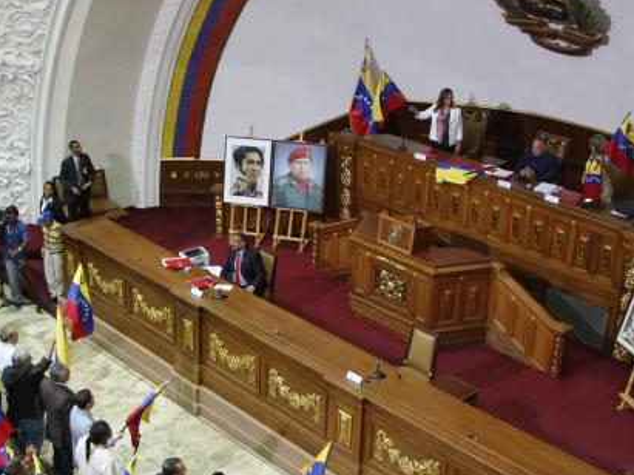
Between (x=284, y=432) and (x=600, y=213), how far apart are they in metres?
3.75

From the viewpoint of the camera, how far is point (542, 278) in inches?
434

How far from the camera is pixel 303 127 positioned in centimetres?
1437

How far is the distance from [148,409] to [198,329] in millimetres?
2116

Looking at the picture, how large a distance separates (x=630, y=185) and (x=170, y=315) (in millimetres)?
5144

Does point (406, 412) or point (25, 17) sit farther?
point (25, 17)

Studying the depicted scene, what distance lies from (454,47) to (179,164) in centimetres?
415

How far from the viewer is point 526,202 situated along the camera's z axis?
10997 millimetres

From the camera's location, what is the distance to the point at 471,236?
460 inches

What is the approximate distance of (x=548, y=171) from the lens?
11.7m

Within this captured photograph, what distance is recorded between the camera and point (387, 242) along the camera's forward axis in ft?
35.8

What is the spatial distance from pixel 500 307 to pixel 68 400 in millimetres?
4579

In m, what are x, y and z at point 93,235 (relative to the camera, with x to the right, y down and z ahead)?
(-2.48, -0.02, 11.59)

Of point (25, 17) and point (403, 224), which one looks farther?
point (25, 17)

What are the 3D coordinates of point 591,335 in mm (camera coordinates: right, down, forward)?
(2747, 989, 10852)

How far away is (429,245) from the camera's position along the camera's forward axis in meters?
11.3

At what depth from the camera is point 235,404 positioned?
9.95m

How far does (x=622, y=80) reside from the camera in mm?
11710

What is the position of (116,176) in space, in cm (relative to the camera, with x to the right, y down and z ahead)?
(-276, -83, 1438)

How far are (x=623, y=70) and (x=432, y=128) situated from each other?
2.16 metres

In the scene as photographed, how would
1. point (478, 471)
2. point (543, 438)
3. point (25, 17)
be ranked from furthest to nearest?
point (25, 17) → point (543, 438) → point (478, 471)

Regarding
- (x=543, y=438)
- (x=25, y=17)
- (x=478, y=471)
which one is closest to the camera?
(x=478, y=471)

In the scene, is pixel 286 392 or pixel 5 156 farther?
pixel 5 156
